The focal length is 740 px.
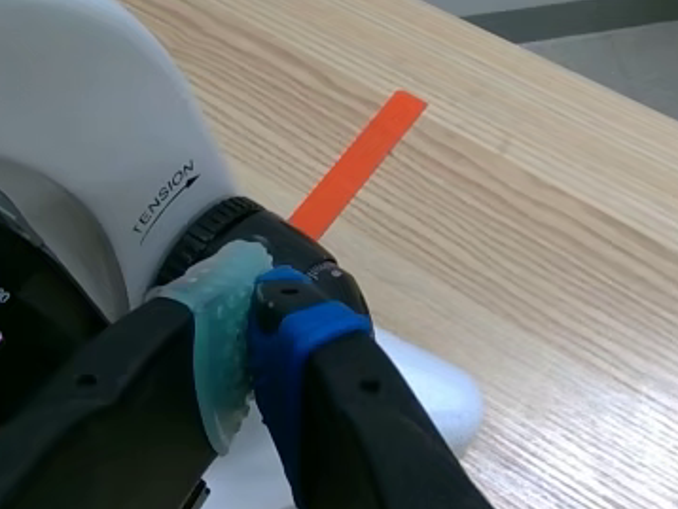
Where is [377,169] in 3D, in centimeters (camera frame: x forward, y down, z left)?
(41.0, -4.6, -2.1)

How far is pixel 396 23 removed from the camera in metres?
0.46

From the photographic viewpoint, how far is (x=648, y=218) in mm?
392

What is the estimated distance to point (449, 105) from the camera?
0.43 m

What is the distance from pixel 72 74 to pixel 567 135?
1.092 feet

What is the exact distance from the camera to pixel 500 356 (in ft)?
1.18

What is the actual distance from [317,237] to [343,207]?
23 mm

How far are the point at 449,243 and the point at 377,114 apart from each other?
0.298 feet

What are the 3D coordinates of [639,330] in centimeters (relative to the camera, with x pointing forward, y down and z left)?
(36.3, 3.7, -14.6)

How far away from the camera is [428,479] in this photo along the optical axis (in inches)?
2.90

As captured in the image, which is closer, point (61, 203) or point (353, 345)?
point (353, 345)

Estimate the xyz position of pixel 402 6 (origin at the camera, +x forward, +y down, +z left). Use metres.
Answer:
(0.466, -0.154, -0.039)

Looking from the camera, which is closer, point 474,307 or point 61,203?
point 61,203

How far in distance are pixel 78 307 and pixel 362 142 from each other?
259 millimetres

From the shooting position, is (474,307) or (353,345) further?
(474,307)

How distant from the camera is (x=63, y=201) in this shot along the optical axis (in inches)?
6.38

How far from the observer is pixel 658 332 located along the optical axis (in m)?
0.36

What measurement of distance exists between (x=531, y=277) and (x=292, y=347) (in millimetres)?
295

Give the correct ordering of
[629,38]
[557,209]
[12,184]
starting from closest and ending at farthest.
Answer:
[12,184] → [557,209] → [629,38]

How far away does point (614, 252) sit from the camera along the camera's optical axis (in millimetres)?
383

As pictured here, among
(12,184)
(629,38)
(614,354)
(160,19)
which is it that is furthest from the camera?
(629,38)

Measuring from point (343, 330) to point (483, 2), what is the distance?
4.209 feet

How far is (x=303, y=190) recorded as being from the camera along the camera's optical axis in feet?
1.33
